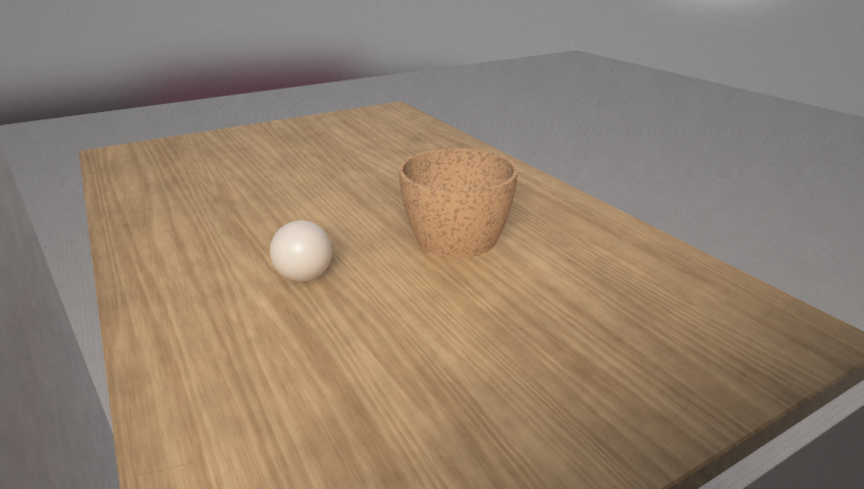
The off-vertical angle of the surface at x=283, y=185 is 90 deg.
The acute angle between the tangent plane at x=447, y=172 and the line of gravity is 8 deg.
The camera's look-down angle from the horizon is 29 deg.
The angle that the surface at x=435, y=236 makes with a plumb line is 16 deg.
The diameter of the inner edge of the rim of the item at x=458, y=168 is 5 inches.
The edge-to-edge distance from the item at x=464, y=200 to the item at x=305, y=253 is 4 inches.
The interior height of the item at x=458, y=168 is 4 inches.
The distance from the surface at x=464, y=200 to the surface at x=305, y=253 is 7 inches.
